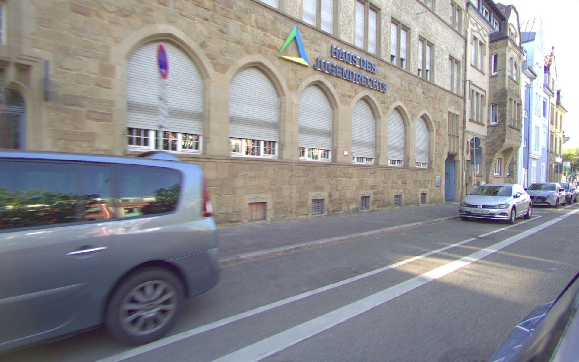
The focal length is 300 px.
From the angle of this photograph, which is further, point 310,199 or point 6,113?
point 310,199

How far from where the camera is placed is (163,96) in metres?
5.13

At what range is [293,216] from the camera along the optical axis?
33.0ft

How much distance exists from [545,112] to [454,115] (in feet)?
80.7

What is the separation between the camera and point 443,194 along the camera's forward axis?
57.1ft

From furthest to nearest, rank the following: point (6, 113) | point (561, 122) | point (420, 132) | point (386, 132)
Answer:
point (561, 122) → point (420, 132) → point (386, 132) → point (6, 113)

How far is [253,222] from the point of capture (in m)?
8.99

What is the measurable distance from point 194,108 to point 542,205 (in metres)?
20.7

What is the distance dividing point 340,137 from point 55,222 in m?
10.1

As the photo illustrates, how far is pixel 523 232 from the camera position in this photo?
8.61 meters

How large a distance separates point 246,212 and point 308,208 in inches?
99.7

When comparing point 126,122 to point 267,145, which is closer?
point 126,122

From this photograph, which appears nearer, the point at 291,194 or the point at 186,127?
the point at 186,127

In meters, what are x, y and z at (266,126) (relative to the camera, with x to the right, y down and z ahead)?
(-0.62, -1.58, 9.61)

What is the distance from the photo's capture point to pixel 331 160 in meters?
11.6

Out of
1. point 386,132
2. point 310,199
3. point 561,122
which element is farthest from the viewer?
point 561,122

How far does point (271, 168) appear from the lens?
9.38 meters

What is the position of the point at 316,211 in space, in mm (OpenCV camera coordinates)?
(1111, 1200, 10923)

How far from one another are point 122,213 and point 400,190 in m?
13.7

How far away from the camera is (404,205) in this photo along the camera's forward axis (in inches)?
578

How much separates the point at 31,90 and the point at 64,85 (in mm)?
554

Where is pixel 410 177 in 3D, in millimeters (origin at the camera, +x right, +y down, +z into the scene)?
(6249, -8, 14975)

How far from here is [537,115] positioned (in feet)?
99.1
